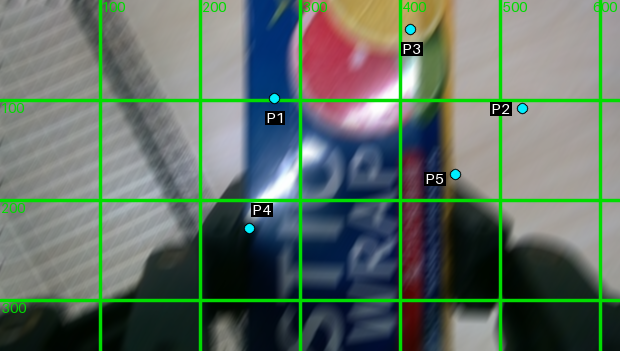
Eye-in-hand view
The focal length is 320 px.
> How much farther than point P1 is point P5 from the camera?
About 187 millimetres
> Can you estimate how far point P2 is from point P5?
About 82 millimetres
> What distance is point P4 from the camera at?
About 77 millimetres
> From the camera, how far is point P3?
About 74 millimetres
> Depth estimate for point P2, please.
About 267 millimetres
